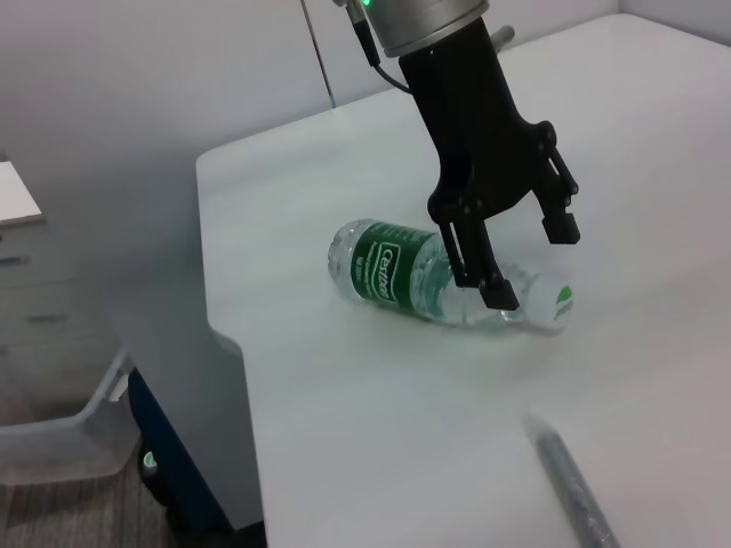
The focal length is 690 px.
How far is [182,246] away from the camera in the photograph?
0.944 metres

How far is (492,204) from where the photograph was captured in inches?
15.00

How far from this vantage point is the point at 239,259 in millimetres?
637

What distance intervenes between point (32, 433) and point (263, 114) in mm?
1025

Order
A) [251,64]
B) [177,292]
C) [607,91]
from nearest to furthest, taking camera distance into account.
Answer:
[607,91] < [251,64] < [177,292]

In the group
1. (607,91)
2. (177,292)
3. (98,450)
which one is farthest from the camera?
(98,450)

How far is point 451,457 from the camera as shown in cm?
39.1

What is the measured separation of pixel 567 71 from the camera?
805mm

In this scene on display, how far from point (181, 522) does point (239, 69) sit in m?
0.950

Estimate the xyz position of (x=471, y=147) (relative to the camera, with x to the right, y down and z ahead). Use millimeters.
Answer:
(52, -68, 368)

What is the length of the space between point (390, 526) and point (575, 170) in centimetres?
37.9

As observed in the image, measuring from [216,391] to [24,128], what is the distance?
0.488 metres

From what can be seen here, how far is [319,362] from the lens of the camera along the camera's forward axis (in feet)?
1.598

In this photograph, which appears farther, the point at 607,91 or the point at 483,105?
the point at 607,91

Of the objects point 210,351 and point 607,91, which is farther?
point 210,351

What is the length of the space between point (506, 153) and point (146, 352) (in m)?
0.797

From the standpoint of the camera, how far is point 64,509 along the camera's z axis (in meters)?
1.546

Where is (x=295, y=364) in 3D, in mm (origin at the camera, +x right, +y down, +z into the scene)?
(-56, 64, 493)

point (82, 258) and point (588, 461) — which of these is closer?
point (588, 461)

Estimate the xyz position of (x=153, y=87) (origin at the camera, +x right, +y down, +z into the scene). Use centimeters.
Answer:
(-25.8, -22.2, 81.9)

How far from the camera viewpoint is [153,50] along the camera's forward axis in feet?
2.614

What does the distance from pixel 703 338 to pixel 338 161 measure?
1.460 feet

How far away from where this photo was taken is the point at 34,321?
5.378 ft
